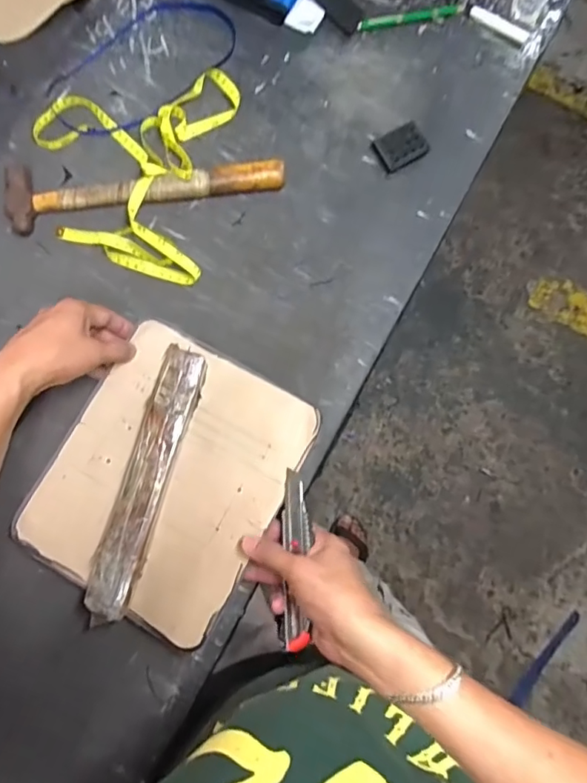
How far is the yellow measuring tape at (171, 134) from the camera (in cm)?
56.7
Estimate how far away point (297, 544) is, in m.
0.462
